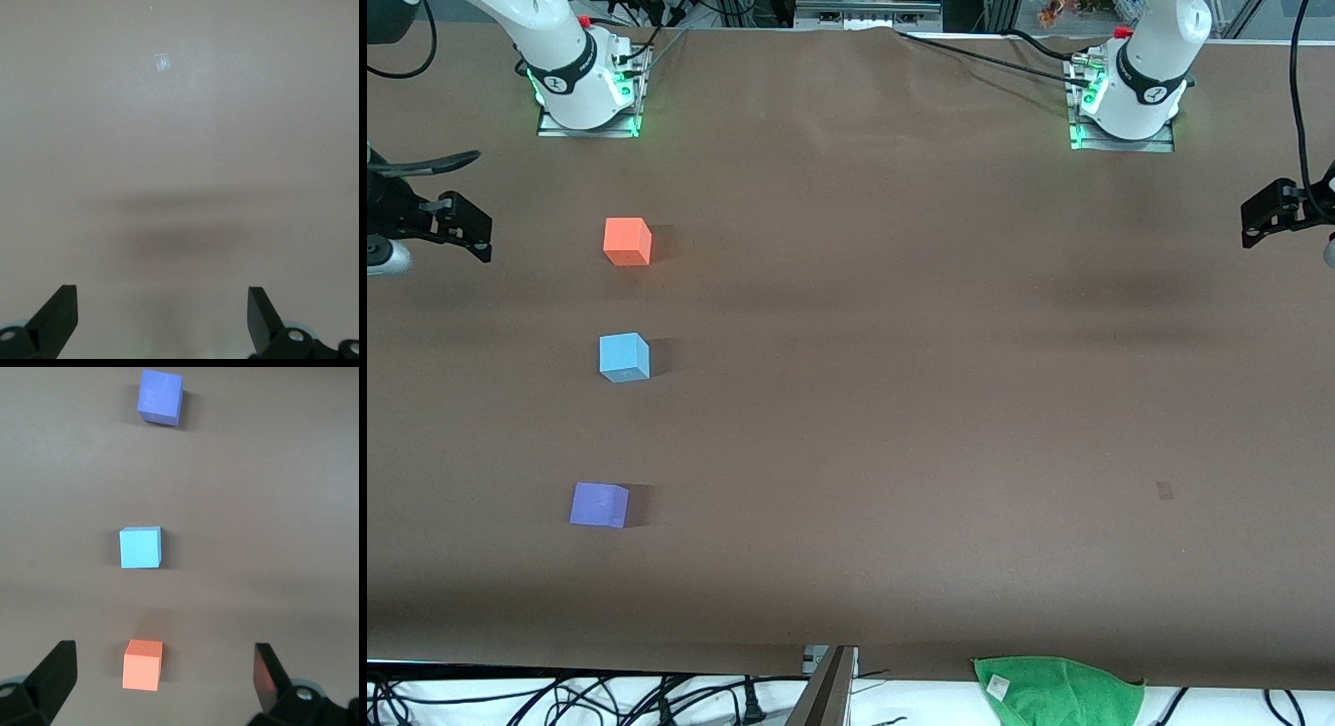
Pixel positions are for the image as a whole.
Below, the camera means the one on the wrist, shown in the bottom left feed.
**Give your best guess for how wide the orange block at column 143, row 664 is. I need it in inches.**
roughly 2.5 in

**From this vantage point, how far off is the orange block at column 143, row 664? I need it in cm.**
roughly 50.8 cm

